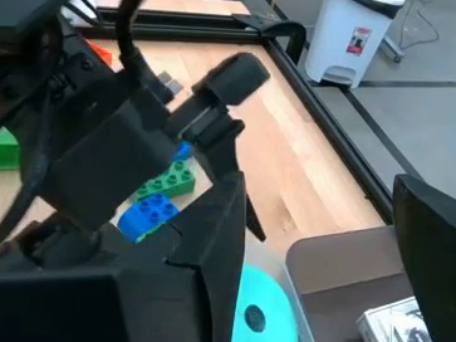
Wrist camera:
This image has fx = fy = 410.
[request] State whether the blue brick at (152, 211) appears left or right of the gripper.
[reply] left
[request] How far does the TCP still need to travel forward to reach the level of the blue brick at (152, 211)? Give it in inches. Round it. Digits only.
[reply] 9
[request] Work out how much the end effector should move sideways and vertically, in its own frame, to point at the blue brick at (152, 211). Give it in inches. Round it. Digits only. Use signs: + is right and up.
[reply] (-5, -6)
